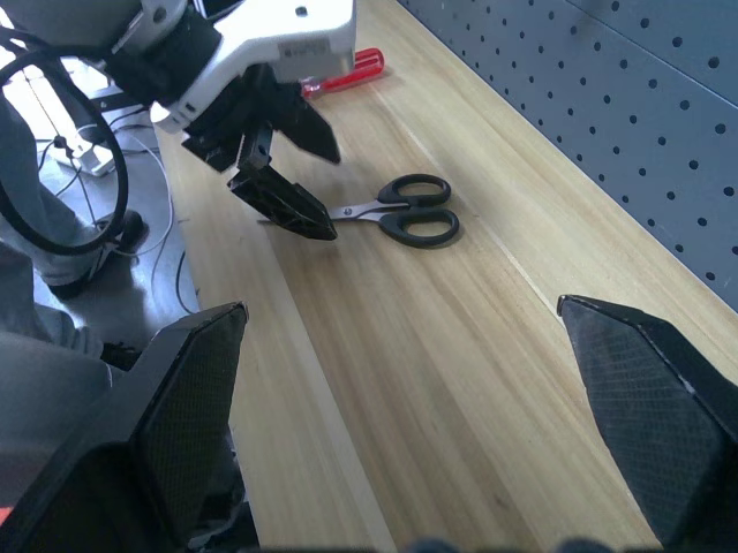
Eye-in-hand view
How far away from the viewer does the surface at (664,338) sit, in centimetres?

Somewhere near 7.4 cm.

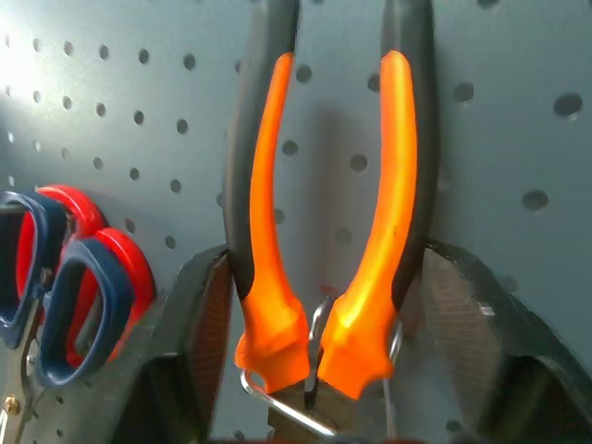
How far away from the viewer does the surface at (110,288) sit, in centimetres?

Somewhere near 14.6 cm.

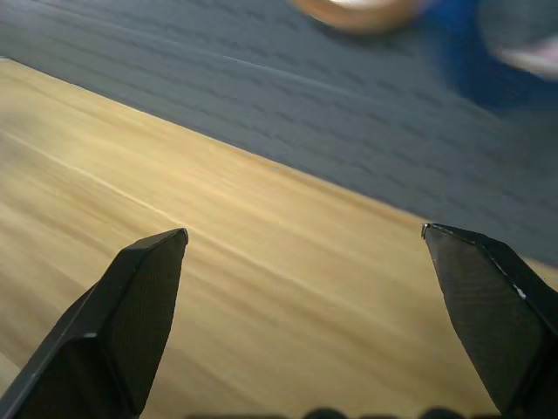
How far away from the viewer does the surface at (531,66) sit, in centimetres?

Somewhere near 16.9 cm.

